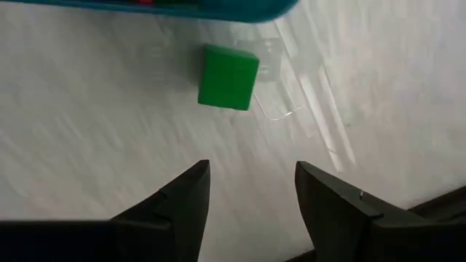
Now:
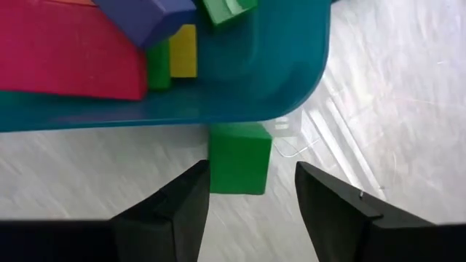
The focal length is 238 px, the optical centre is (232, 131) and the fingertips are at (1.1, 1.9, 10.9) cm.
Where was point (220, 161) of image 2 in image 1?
[211, 75]
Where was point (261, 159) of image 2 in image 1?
[247, 80]
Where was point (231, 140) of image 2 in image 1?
[225, 57]
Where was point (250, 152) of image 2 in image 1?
[239, 69]
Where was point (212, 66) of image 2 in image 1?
out of view
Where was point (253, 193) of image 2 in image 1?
[238, 108]
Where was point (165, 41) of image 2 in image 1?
out of view
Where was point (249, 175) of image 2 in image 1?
[236, 93]
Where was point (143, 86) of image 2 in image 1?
out of view
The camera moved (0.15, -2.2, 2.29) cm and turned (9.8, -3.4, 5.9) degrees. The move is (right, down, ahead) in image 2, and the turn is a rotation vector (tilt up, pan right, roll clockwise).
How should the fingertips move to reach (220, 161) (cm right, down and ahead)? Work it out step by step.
In image 1: (211, 75)
Lens distortion: small
Corrected for the turn = (211, 75) rotated by (-9.8, 3.4, -5.9) degrees = (222, 118)
Shift in y = 118 - 161 = -43 px
Pixels from centre = 118 - 131 = -13 px
Depth = (focal length * move down - pixels from centre * move ahead) / shift = (238 * (-2.2) - (-13) * 2.29) / (-43) = (-523.6 - (-29.77)) / (-43) = -493.83 / (-43) = 11.5 cm
Right of the camera = (x - centre x) * depth / focal length = (220 - 232) * 11.5 / 238 = -0.6 cm
Down from the camera = (y - centre y) * depth / focal length = (161 - 131) * 11.5 / 238 = 1.4 cm
Offset = (right, down, depth) - fingertips = (-0.6, 1.4, 11.5) - (1.1, 1.9, 10.9) = (-1.7, -0.5, 0.6) cm
Between the fingers? maybe
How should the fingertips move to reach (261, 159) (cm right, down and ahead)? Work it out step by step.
In image 1: (247, 80)
Lens distortion: small
Corrected for the turn = (247, 80) rotated by (-9.8, 3.4, -5.9) degrees = (258, 119)
Shift in y = 119 - 159 = -40 px
Pixels from centre = 119 - 131 = -12 px
Depth = (focal length * move down - pixels from centre * move ahead) / shift = (238 * (-2.2) - (-12) * 2.29) / (-40) = (-523.6 - (-27.48)) / (-40) = -496.12 / (-40) = 12.4 cm
Right of the camera = (x - centre x) * depth / focal length = (261 - 232) * 12.4 / 238 = 1.5 cm
Down from the camera = (y - centre y) * depth / focal length = (159 - 131) * 12.4 / 238 = 1.5 cm
Offset = (right, down, depth) - fingertips = (1.5, 1.5, 12.4) - (1.1, 1.9, 10.9) = (0.4, -0.4, 1.5) cm
Between the fingers? no
